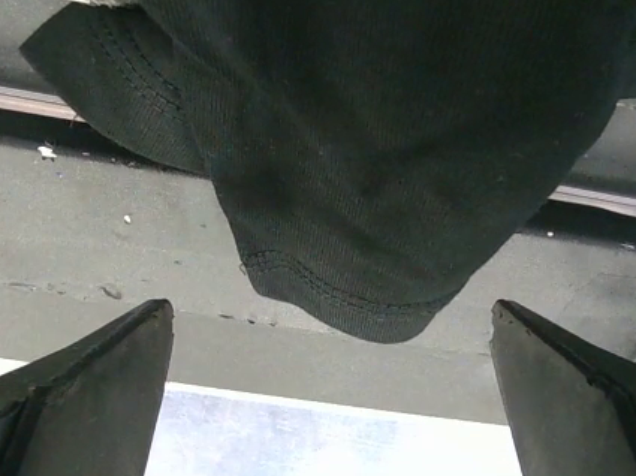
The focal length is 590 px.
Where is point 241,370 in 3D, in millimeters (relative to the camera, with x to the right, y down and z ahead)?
(-29, 51, 228)

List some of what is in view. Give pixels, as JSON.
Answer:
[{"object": "shirt", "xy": [389, 99]}]

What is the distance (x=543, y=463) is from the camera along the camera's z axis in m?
0.114

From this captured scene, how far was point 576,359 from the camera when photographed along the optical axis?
0.334 ft

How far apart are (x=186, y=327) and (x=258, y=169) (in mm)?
104

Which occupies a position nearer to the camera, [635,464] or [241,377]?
[635,464]

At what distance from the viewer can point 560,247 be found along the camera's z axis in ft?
0.532

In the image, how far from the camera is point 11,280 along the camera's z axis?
0.194m

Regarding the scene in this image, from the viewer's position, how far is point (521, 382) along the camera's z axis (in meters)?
0.127

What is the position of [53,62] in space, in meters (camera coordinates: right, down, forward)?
(-0.058, -0.038, 0.129)

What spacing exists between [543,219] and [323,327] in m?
0.080

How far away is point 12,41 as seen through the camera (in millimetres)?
128

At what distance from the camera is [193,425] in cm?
27.8

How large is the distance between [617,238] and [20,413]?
14.9 cm

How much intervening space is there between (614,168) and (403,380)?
0.114 m

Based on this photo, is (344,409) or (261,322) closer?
(261,322)

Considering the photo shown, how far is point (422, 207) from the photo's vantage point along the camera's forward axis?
10.7cm

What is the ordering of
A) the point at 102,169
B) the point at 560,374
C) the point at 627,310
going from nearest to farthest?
the point at 560,374
the point at 102,169
the point at 627,310
